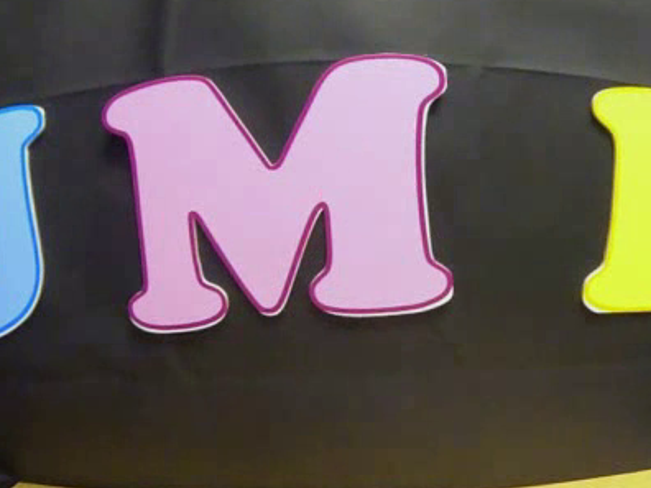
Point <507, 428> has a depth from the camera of 58.6 cm.
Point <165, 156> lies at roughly 57.2 cm from the camera.
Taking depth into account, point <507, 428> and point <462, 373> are 10.9 cm apart.
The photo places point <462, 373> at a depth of 57.7 cm.
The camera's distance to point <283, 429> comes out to 62.0 cm.
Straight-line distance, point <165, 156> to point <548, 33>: 45.3 cm.
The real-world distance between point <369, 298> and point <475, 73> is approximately 30.6 cm.
